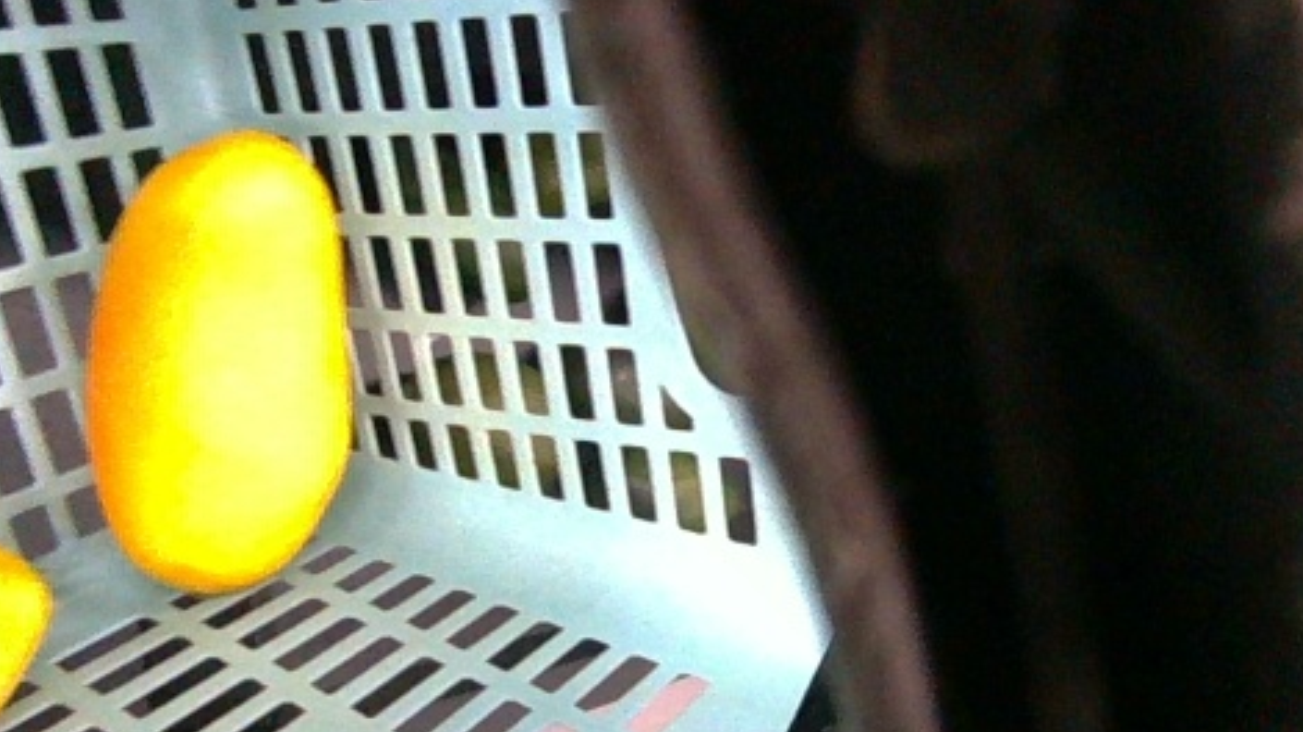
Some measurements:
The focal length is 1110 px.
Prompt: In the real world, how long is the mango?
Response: It comes to about 11.6 cm.

